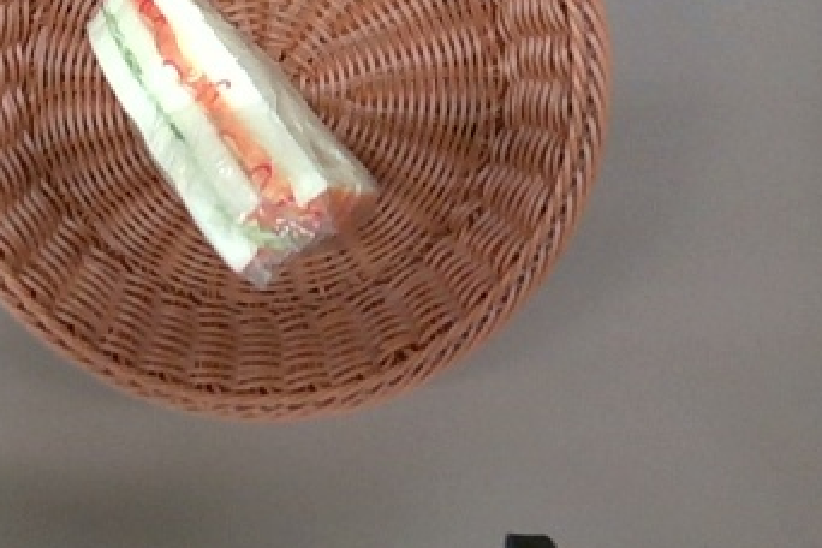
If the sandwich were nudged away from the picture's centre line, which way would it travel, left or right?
left

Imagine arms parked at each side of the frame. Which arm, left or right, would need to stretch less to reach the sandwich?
left

